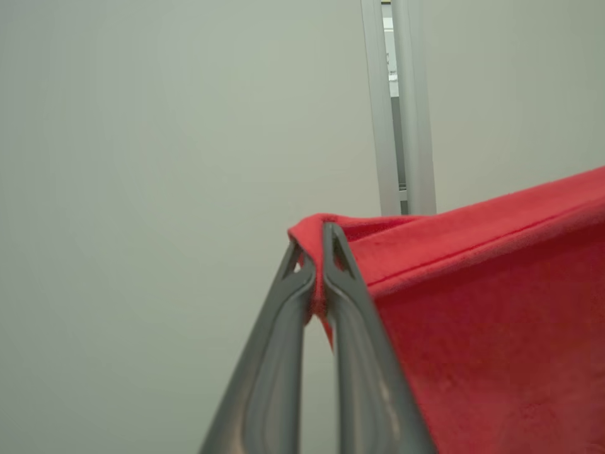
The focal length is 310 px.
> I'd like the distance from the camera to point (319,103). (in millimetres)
The depth is 408 mm.
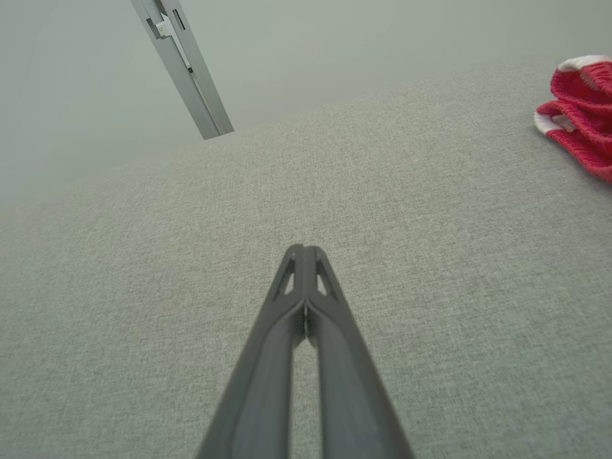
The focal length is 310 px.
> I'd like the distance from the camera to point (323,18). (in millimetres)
The depth is 578 mm.
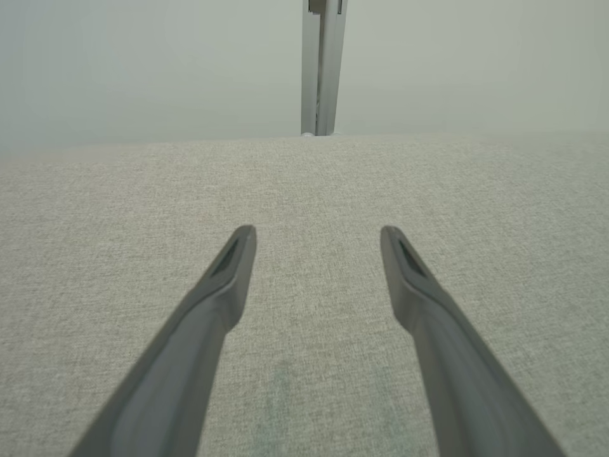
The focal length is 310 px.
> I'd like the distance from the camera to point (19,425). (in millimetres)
The depth is 131 mm.
